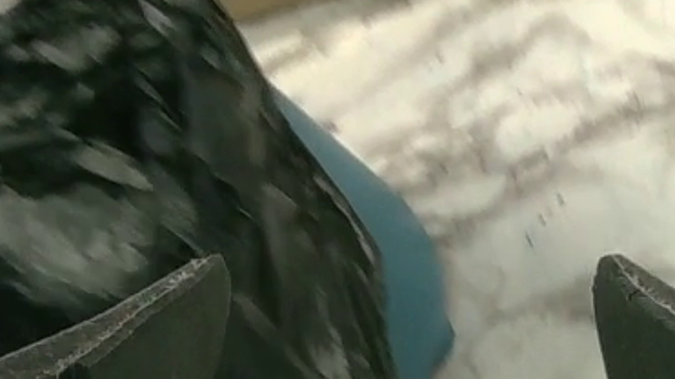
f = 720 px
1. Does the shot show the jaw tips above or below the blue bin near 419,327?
above
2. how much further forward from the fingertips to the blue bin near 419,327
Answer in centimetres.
13.9 cm
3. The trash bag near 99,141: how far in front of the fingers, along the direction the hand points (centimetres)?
15.5 cm
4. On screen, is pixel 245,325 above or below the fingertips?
below
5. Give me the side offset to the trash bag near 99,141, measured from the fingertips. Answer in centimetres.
left 15.5 cm
